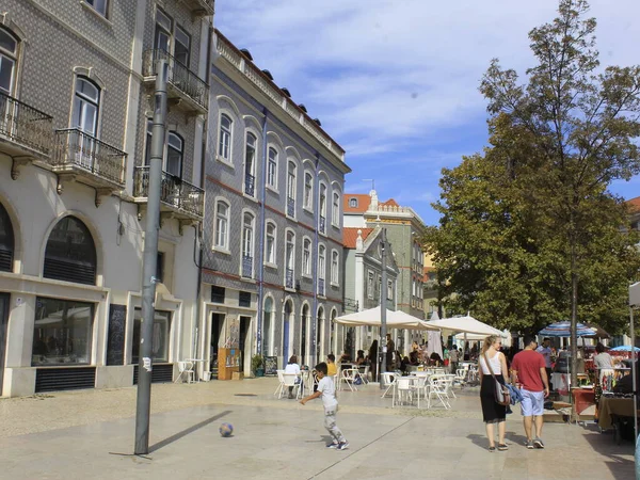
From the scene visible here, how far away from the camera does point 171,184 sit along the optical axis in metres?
21.8

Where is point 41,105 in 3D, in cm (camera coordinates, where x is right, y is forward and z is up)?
(-663, 1652, 321)

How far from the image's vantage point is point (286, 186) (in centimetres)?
3247

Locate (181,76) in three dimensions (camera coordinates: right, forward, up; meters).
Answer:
(-4.47, 22.52, 5.30)

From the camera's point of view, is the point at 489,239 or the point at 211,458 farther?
the point at 489,239

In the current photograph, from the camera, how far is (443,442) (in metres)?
11.1

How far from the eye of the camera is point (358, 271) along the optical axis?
45094 millimetres

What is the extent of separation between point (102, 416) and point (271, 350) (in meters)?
18.0

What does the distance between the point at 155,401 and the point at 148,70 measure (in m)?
10.2

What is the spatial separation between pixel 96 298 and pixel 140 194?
3406 mm

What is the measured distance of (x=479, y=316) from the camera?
28953 millimetres

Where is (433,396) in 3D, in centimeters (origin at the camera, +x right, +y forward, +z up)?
(323, 1977, -444)

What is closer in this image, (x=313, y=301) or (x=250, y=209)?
(x=250, y=209)

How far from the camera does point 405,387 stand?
15.9 meters

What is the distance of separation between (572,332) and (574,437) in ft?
12.0

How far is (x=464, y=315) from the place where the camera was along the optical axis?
105 feet

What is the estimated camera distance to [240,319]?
2809cm

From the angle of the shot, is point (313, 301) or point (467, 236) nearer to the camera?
point (467, 236)

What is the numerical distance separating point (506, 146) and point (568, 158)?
181cm

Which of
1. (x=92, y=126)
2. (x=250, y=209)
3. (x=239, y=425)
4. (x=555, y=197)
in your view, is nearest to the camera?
(x=239, y=425)

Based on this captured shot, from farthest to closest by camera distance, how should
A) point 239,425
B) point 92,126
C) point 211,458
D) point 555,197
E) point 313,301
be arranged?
1. point 313,301
2. point 92,126
3. point 555,197
4. point 239,425
5. point 211,458

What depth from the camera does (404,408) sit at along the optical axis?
16.5 meters

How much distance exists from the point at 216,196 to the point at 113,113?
22.1 feet
